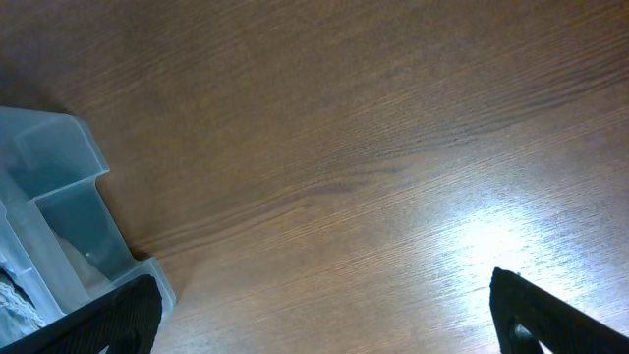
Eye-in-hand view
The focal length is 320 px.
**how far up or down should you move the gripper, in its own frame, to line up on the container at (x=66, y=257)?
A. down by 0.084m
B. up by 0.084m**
A.

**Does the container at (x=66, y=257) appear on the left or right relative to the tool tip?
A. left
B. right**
A.

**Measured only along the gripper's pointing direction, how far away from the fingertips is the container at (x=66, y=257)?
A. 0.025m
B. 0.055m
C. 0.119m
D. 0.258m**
C.

